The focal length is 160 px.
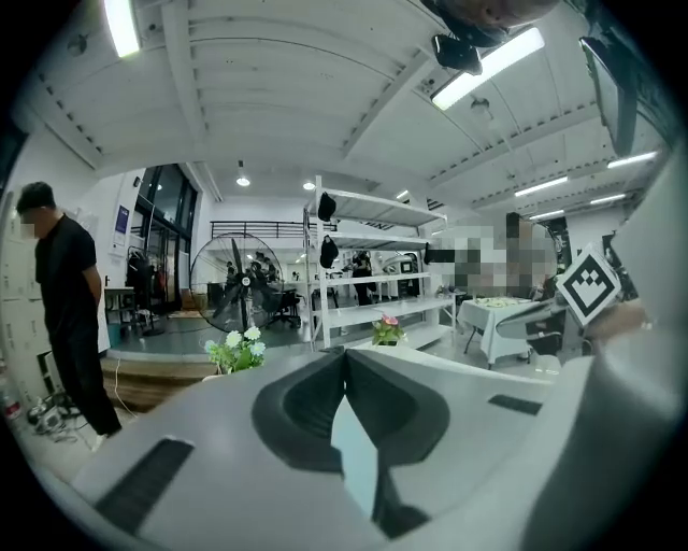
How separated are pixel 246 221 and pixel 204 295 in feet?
22.057

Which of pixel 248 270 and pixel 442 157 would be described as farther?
pixel 442 157

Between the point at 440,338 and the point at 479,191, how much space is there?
142.50 inches

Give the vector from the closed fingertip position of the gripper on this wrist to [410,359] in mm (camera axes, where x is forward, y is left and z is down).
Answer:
(369, -214, 240)

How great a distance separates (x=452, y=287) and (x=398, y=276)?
1.072m

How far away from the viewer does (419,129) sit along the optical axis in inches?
63.64

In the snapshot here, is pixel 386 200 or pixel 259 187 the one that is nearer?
pixel 386 200

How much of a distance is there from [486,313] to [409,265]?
41.15 inches

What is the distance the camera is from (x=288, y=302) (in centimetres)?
259.5

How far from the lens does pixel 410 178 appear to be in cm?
264.9

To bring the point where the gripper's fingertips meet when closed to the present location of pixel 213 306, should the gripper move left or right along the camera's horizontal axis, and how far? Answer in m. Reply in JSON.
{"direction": "left", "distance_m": 0.917}

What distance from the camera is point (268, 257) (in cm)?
136.0

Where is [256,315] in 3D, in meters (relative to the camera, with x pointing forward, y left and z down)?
(1.224, 0.717, 0.364)

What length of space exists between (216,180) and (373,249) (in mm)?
6675

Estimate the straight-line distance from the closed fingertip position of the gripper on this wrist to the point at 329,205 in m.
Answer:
1.392

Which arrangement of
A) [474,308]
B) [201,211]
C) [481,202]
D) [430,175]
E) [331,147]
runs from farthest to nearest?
[201,211], [481,202], [430,175], [331,147], [474,308]

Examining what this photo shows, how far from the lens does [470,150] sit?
5.978 ft

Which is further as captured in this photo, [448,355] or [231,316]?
[448,355]

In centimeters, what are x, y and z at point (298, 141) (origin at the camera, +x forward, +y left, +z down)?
(180.9, 60.7, -176.7)

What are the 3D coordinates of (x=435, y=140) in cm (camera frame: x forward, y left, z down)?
(176.9, -133.7, -190.0)

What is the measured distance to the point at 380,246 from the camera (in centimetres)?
218.0

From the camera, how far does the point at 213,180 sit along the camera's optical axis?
4507mm

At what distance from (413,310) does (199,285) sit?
1.967m

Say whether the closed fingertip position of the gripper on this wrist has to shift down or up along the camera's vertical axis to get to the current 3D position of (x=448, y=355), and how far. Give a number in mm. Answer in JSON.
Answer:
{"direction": "down", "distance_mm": 948}

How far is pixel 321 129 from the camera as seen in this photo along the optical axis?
1.650 m

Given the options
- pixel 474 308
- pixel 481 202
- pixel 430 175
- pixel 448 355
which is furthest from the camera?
pixel 481 202

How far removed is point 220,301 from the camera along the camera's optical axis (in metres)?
0.986
